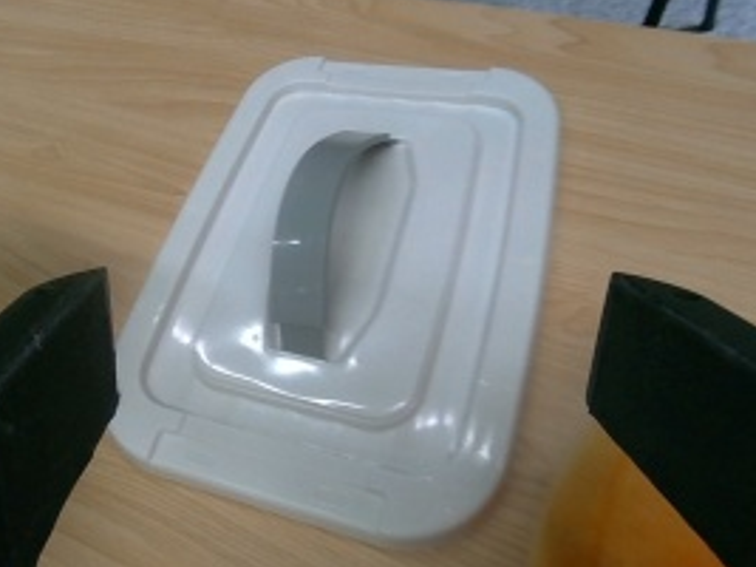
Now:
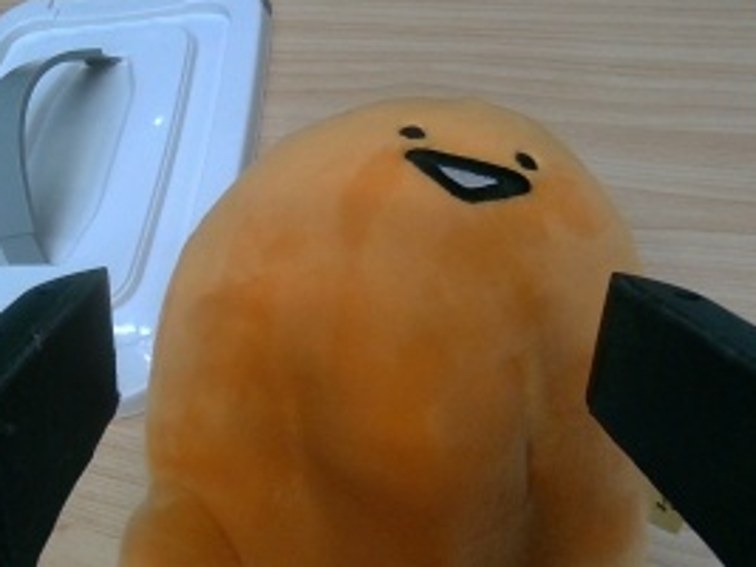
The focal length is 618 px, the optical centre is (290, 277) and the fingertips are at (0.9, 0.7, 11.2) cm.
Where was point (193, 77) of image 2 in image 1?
[478, 179]
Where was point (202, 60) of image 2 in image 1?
[487, 161]
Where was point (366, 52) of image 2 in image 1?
[672, 186]
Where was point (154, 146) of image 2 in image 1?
[439, 249]
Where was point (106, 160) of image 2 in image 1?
[386, 254]
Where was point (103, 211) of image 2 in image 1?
[385, 312]
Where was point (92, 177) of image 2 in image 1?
[369, 269]
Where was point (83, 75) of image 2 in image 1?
[362, 152]
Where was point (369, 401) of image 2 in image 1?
out of view
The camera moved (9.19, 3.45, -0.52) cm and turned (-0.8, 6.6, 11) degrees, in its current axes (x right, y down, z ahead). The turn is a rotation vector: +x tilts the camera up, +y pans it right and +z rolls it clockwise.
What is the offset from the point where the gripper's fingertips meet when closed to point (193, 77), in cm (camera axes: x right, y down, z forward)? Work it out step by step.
Same point in image 1: (478, 179)
Lens distortion: small
Without the rotation = (478, 179) rotated by (0.8, -6.6, -11) degrees = (381, 146)
Shift in x = 381 - 193 = 188 px
Pixels from centre = 381 - 290 = 91 px
Depth = (focal length · move right - pixels from centre · move ahead) / shift = (618 · 9.19 - 91 · (-0.52)) / 188 = (5679.42 - (-47.32)) / 188 = 5726.74 / 188 = 30.5 cm
Right of the camera = (x - centre x) · depth / focal length = (193 - 290) · 30.5 / 618 = -4.8 cm
Down from the camera = (y - centre y) · depth / focal length = (77 - 277) · 30.5 / 618 = -9.9 cm
From the fingertips = (right, down, depth) - fingertips = (-4.8, -9.9, 30.5) - (0.9, 0.7, 11.2) = (-5.7, -10.6, 19.3) cm
Would the fingertips close on that exact spot? no
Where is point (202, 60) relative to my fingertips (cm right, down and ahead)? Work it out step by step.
Same point in image 1: (487, 161)
Lens distortion: small
Without the rotation = (487, 161) rotated by (0.8, -6.6, -11) degrees = (386, 127)
Shift in x = 386 - 202 = 184 px
Pixels from centre = 386 - 290 = 96 px
Depth = (focal length · move right - pixels from centre · move ahead) / shift = (618 · 9.19 - 96 · (-0.52)) / 184 = (5679.42 - (-49.92)) / 184 = 5729.34 / 184 = 31.1 cm
Right of the camera = (x - centre x) · depth / focal length = (202 - 290) · 31.1 / 618 = -4.4 cm
Down from the camera = (y - centre y) · depth / focal length = (60 - 277) · 31.1 / 618 = -10.9 cm
From the fingertips = (right, down, depth) - fingertips = (-4.4, -10.9, 31.1) - (0.9, 0.7, 11.2) = (-5.3, -11.6, 19.9) cm
Would the fingertips close on that exact spot? no
